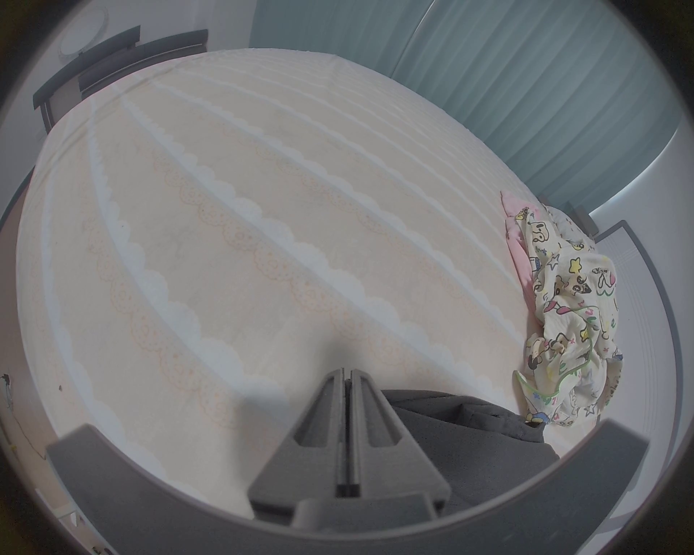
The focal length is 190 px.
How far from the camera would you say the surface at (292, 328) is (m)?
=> Roughly 0.096 meters
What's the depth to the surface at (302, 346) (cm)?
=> Roughly 9.4 centimeters
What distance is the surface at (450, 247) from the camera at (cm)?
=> Roughly 17.0 centimeters
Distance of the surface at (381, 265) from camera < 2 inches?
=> No
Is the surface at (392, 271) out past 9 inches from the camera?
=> No
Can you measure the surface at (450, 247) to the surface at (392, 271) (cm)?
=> Roughly 8.4 centimeters
